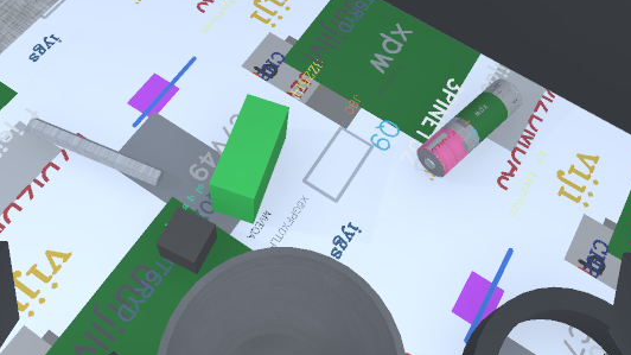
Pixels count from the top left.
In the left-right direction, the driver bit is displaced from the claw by 12.0 cm to the left.
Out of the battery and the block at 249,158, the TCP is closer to the block.
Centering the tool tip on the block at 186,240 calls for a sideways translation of 6.3 cm to the left.
